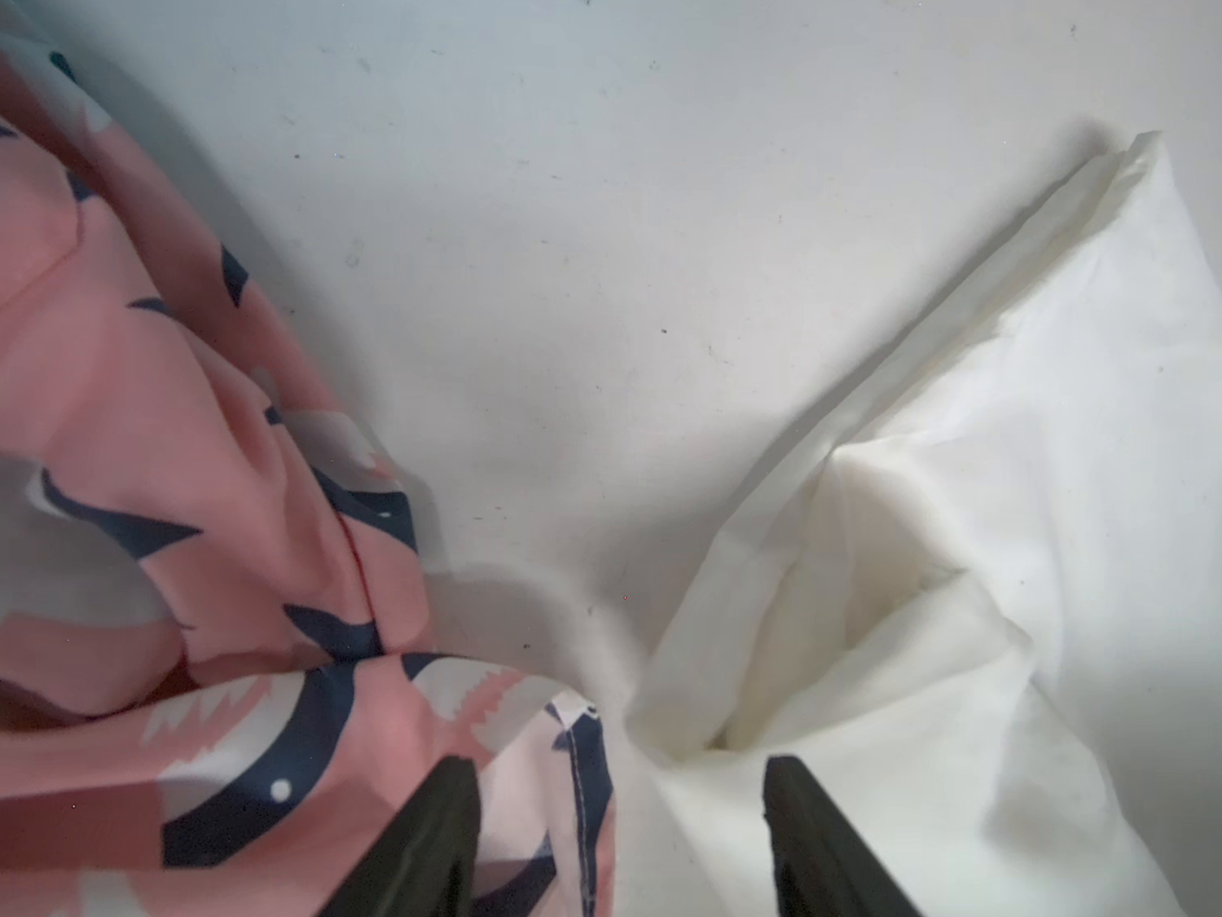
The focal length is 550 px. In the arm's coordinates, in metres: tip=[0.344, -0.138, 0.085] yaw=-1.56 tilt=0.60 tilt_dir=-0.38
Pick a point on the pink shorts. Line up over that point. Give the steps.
Pink shorts: pixel (106, 416)
Where the gripper would land: (566, 668)
Error right in the picture ~ -0.098 m
Error up in the picture ~ 0.062 m
Picture right, in the arm's axes = (cos(yaw), sin(yaw)) = (cos(-1.56), sin(-1.56)) = (0.011, -1.000)
Picture up, in the arm's axes = (-sin(yaw), cos(yaw)) = (1.000, 0.011)
Move = error right * picture right + error up * picture up = -0.098 * (0.011, -1.000) + 0.062 * (1.000, 0.011) = (0.061, 0.099) m
Target = tip + move = (0.344, -0.138) + (0.061, 0.099) = (0.405, -0.039) m
Length of the move = sqrt(0.061**2 + 0.099**2) = 0.116 m
Lined up before the move (within 0.02 m)? 0.116 >= 0.02, so no
